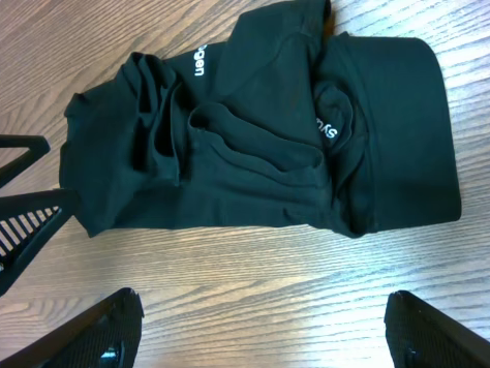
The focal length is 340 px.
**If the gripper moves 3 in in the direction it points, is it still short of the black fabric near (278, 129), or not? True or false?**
true

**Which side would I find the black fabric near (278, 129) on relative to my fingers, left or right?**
right

